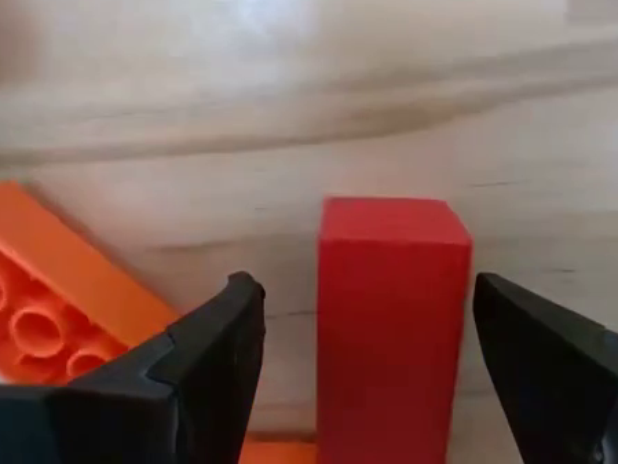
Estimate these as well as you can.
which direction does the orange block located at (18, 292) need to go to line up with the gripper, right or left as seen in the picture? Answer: right
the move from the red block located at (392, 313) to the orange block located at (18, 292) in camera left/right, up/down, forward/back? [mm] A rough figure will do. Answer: left 84, up 2, forward 14
